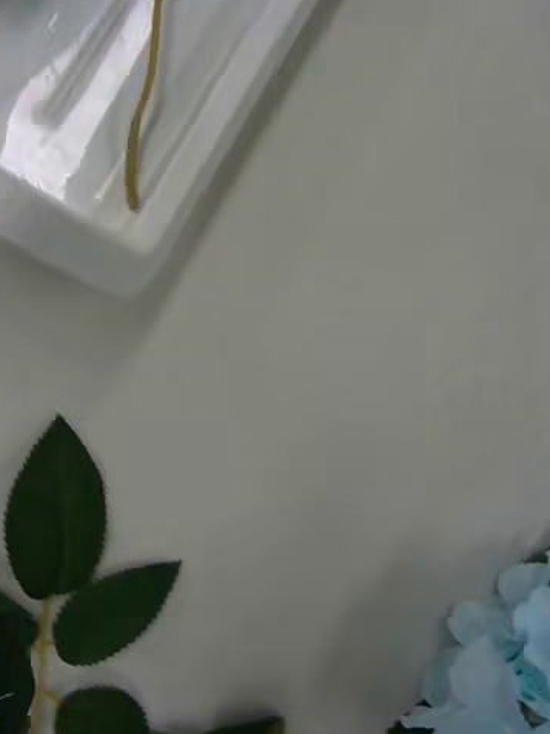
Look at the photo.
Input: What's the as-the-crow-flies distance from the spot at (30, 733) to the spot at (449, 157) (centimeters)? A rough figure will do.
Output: Approx. 33cm
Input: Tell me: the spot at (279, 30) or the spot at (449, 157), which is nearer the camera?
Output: The spot at (279, 30)
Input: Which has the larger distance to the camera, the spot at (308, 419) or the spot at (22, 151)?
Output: The spot at (308, 419)
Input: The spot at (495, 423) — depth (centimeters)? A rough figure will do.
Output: Approx. 32cm
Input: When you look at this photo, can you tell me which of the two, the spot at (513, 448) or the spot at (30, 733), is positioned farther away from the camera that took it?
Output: The spot at (513, 448)
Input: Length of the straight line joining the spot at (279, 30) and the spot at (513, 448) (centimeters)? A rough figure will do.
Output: Approx. 24cm
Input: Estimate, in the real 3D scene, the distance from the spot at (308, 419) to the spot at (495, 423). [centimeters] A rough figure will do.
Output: Approx. 10cm
